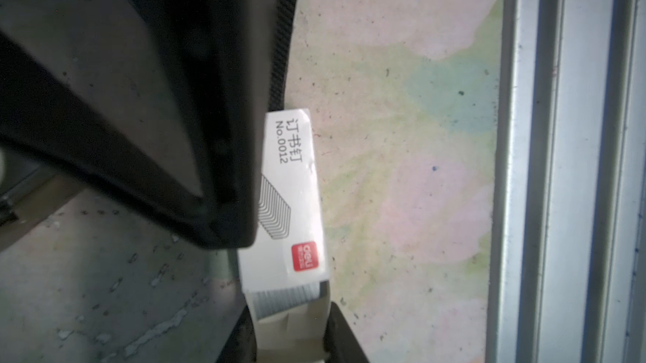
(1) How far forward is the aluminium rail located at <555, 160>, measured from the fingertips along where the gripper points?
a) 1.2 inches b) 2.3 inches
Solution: a
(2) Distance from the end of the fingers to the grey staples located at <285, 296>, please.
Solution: 0.5 inches
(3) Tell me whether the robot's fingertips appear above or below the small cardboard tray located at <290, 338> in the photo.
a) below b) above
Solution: b
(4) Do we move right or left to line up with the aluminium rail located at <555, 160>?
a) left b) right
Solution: b
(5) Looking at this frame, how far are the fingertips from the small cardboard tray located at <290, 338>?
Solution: 0.3 inches
